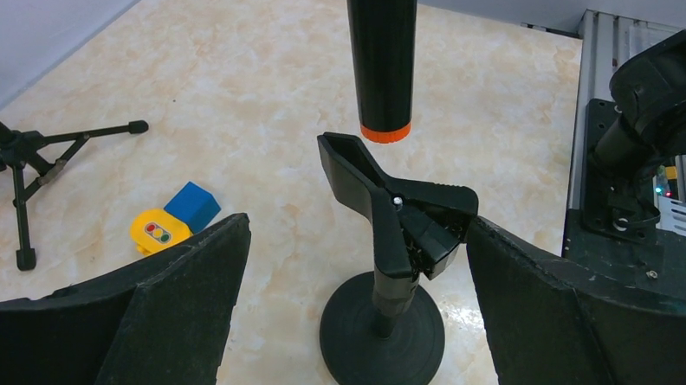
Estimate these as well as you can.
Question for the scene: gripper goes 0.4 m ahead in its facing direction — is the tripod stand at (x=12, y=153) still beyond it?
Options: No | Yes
No
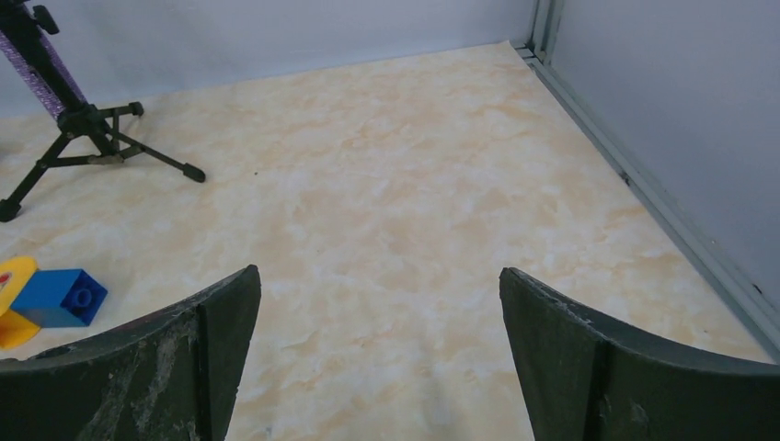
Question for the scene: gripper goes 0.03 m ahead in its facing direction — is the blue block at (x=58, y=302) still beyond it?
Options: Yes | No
Yes
